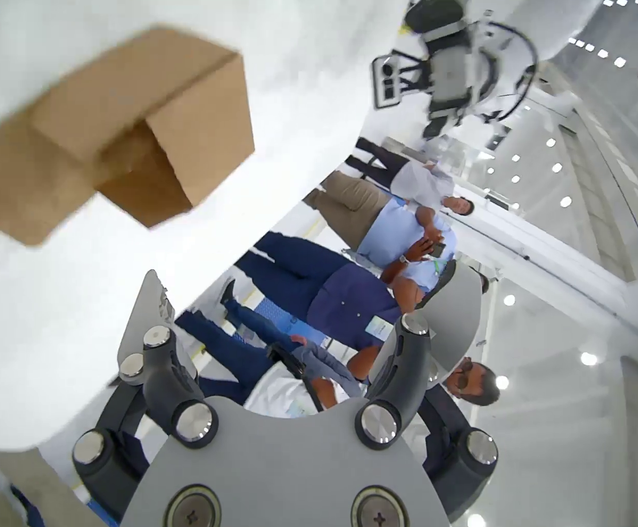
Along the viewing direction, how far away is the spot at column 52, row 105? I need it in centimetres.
Close to 12.0 centimetres.
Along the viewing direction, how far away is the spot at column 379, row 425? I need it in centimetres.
Close to 5.7 centimetres.
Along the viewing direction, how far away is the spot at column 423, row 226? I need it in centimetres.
Close to 136.8 centimetres.
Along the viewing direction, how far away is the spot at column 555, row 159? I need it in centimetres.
Close to 390.3 centimetres.
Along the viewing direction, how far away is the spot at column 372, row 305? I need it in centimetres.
Close to 121.6 centimetres.
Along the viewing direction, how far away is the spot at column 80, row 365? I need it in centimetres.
Close to 27.3 centimetres.
